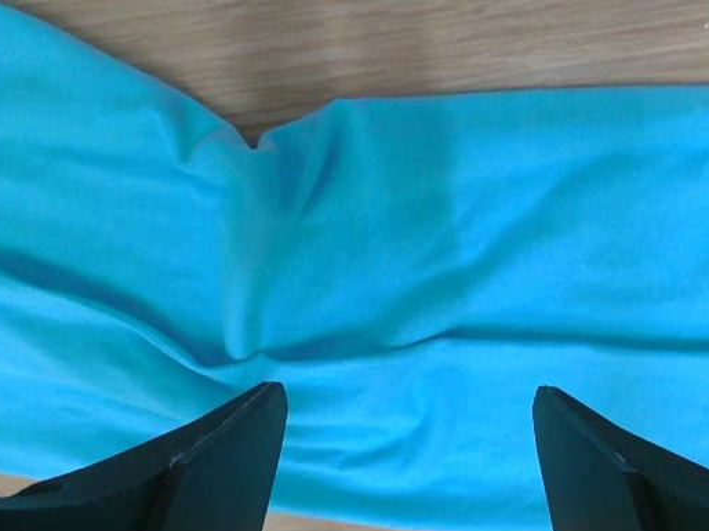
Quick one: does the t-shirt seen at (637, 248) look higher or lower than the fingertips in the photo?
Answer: Higher
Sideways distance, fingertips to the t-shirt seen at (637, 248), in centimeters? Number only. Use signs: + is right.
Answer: 8.9
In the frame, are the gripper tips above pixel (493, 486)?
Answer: Yes
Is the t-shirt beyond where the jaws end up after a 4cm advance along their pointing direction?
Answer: Yes
